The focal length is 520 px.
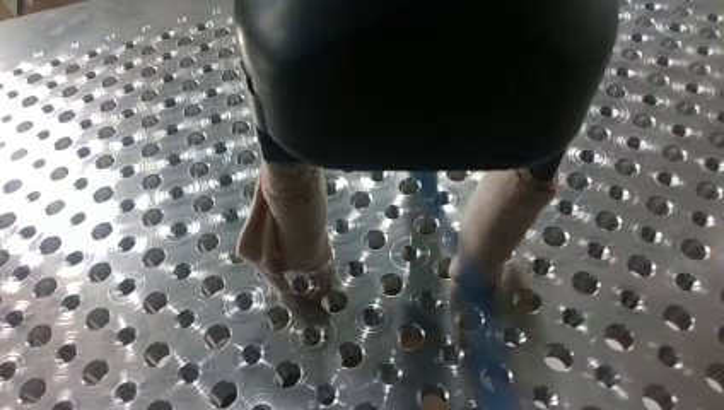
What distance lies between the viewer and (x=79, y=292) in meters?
0.188

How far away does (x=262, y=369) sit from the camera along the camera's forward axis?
0.163 meters

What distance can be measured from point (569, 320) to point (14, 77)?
11.59 inches

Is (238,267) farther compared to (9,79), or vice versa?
(9,79)

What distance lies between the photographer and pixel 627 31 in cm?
25.0

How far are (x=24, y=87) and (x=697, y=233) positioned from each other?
0.312 metres

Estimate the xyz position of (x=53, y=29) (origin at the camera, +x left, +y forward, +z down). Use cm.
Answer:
(18.2, 30.0, -11.1)

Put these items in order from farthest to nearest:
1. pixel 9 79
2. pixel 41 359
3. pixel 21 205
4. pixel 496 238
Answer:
1. pixel 9 79
2. pixel 21 205
3. pixel 41 359
4. pixel 496 238

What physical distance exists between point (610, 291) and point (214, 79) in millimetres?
201

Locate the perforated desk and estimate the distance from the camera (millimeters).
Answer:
(110, 257), 196 millimeters

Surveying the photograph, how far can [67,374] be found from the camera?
0.168 metres

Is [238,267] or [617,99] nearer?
[238,267]

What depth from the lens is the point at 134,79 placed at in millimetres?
263

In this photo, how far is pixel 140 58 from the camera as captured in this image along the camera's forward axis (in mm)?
274

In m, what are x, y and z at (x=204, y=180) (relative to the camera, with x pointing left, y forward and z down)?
(0.068, 0.216, -0.017)

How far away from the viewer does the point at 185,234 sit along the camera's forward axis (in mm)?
199

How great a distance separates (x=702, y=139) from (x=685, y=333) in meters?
0.089

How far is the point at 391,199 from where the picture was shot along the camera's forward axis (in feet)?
0.655
